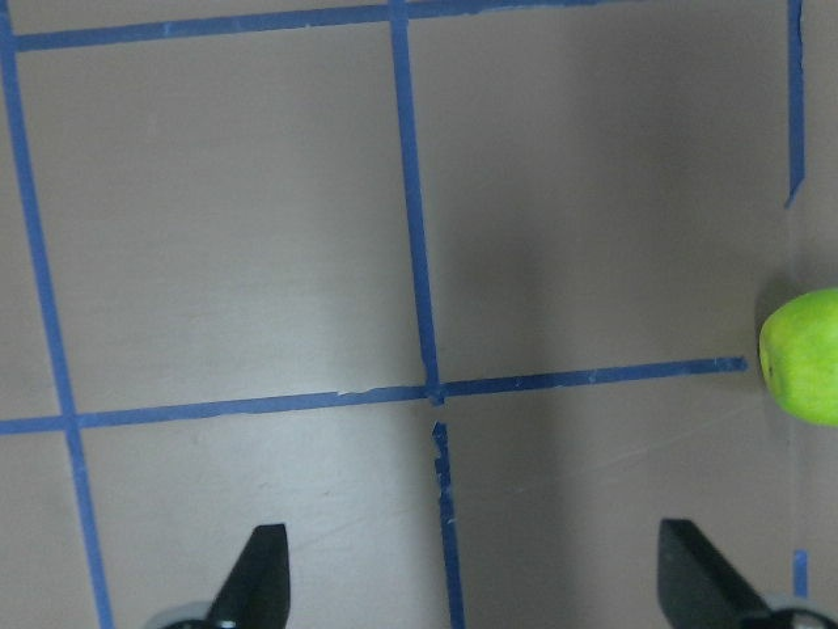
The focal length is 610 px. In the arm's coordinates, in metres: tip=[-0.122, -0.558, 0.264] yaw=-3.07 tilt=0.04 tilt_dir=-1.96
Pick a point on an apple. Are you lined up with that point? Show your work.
Apple: at (799, 337)
Spot straight below the gripper: (437, 377)
Error right in the picture ≈ 0.216 m
Error up in the picture ≈ 0.025 m
Picture right, in the arm's axes = (cos(yaw), sin(yaw)) = (cos(-3.07), sin(-3.07)) = (-0.997, -0.072)
Picture up, in the arm's axes = (-sin(yaw), cos(yaw)) = (0.072, -0.997)
Move = error right × picture right + error up × picture up = 0.216 × (-0.997, -0.072) + 0.025 × (0.072, -0.997) = (-0.214, -0.040) m
Goal = tip + move = (-0.122, -0.558) + (-0.214, -0.040) = (-0.336, -0.598) m
Distance to move = √((-0.214)² + (-0.040)²) = 0.218 m
Lined up (within 0.02 m)? 0.218 ≥ 0.02, so no
